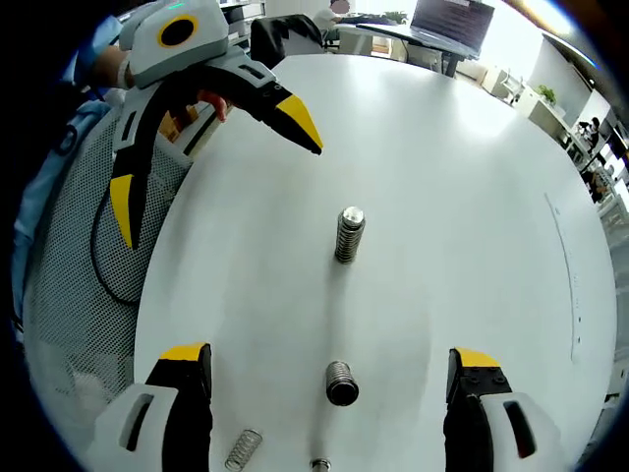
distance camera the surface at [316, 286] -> 15.5 centimetres.
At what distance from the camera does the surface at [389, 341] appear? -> 13.8 centimetres.
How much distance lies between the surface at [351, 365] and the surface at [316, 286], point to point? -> 6.5 centimetres.
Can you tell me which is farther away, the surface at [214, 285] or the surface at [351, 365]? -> The surface at [214, 285].
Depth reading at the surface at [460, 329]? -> 13.8 centimetres.
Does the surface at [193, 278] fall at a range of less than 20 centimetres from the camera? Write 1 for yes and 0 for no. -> 1
